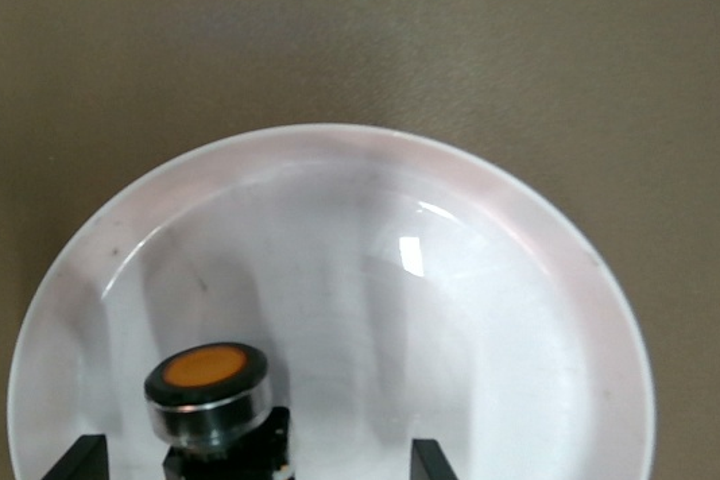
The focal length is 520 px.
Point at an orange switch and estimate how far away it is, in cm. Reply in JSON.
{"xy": [216, 456], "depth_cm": 13.9}
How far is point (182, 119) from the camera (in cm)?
14.8
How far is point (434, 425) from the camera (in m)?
0.163
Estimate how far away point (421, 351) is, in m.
0.158
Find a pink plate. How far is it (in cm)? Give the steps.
Position in the image: (471, 286)
Opposite edges: (15, 353), (646, 353)
Size in the image = 646 - 15 = 631 px
Actual size: about 17.5 cm
Depth = focal length * actual size / size in the image = 520 * 17.5 / 631 = 14.4 cm
